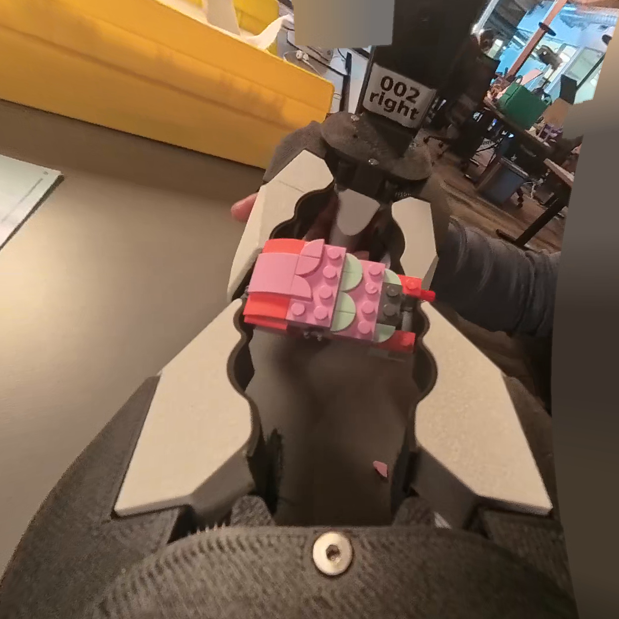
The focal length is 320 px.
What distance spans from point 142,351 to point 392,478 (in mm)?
158

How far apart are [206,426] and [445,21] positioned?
0.201 metres

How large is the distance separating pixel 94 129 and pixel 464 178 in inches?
176.32

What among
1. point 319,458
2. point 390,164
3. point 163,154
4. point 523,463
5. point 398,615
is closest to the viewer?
point 398,615

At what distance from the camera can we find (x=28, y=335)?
0.164 meters

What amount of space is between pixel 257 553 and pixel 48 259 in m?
0.212

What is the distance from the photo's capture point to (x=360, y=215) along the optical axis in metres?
0.213

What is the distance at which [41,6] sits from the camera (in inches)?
9.36

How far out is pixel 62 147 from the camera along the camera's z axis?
0.876ft

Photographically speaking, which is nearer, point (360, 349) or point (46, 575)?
point (46, 575)

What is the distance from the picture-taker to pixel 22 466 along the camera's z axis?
0.129 m

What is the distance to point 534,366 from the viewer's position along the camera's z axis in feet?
5.405

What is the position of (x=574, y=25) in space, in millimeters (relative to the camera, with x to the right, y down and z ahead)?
(4083, -4329, 4951)

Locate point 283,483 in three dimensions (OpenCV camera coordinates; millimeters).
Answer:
(-12, 88, 158)

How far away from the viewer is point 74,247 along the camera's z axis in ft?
0.686

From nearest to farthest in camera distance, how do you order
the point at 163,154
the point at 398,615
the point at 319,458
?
the point at 398,615, the point at 319,458, the point at 163,154

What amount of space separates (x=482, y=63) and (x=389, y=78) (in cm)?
442.8

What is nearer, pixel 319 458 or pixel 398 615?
pixel 398 615

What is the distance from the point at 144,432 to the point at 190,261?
18.0 centimetres

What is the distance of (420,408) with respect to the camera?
0.077 meters

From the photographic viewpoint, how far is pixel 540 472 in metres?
0.060

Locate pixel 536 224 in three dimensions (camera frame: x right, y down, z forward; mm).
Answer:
(2092, -771, 2849)

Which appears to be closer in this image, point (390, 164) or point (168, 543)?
point (168, 543)
